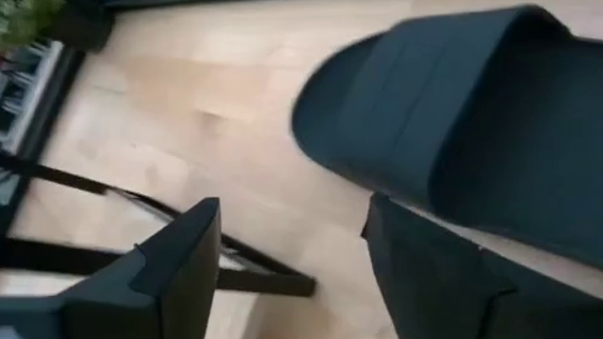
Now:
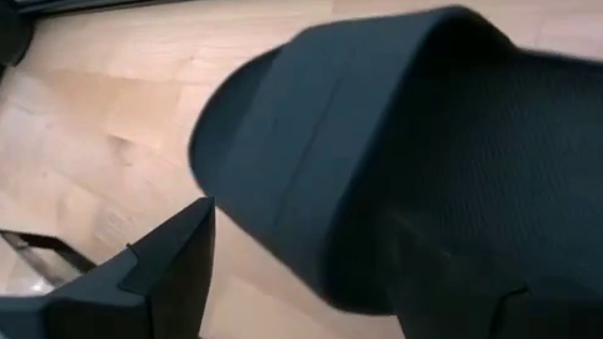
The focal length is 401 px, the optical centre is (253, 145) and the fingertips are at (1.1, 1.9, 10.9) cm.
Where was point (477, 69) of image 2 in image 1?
[544, 53]
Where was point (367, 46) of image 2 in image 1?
[460, 34]
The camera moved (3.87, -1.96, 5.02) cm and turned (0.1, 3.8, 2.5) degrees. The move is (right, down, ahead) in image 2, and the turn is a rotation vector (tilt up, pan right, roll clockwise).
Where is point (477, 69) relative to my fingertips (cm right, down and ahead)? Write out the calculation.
Match in image 1: (544, 53)
Lens distortion: small
Corrected for the turn = (544, 53) rotated by (-0.1, -3.8, -2.5) degrees = (501, 46)
Disparity in x = 501 - 477 = 24 px
Pixels from centre = 501 - 253 = 248 px
Depth = (focal length · move right - pixels from centre · move ahead) / disparity = (401 · 3.87 - 248 · 5.02) / 24 = (1551.87 - 1244.96) / 24 = 306.91 / 24 = 12.8 cm
Right of the camera = (x - centre x) · depth / focal length = (477 - 253) · 12.8 / 401 = 7.2 cm
Down from the camera = (y - centre y) · depth / focal length = (69 - 145) · 12.8 / 401 = -2.4 cm
Offset = (right, down, depth) - fingertips = (7.2, -2.4, 12.8) - (1.1, 1.9, 10.9) = (6.1, -4.3, 1.9) cm
Would closing now pinch that exact spot? no
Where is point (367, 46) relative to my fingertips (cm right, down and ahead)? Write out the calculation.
Match in image 1: (460, 34)
Lens distortion: small
Corrected for the turn = (460, 34) rotated by (-0.1, -3.8, -2.5) degrees = (423, 30)
Disparity in x = 423 - 367 = 56 px
Pixels from centre = 423 - 253 = 170 px
Depth = (focal length · move right - pixels from centre · move ahead) / disparity = (401 · 3.87 - 170 · 5.02) / 56 = (1551.87 - 853.4) / 56 = 698.47 / 56 = 12.5 cm
Right of the camera = (x - centre x) · depth / focal length = (367 - 253) · 12.5 / 401 = 3.6 cm
Down from the camera = (y - centre y) · depth / focal length = (46 - 145) · 12.5 / 401 = -3.1 cm
Offset = (right, down, depth) - fingertips = (3.6, -3.1, 12.5) - (1.1, 1.9, 10.9) = (2.5, -5.0, 1.6) cm
Would closing now pinch that exact spot? no
